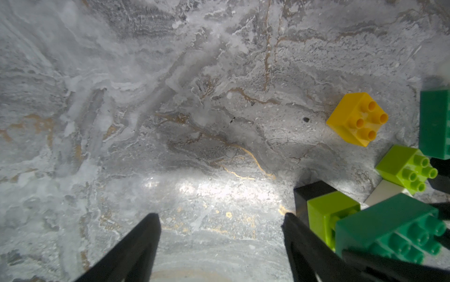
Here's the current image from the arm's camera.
**Of the gripper's left or right sides in the wrist camera view, which one lacks the yellow brick located at (357, 119)?
a: right
b: left**
b

**If the camera had to face the yellow brick located at (357, 119) squarely, which way would it rotate, left or right?
a: right
b: left**
a

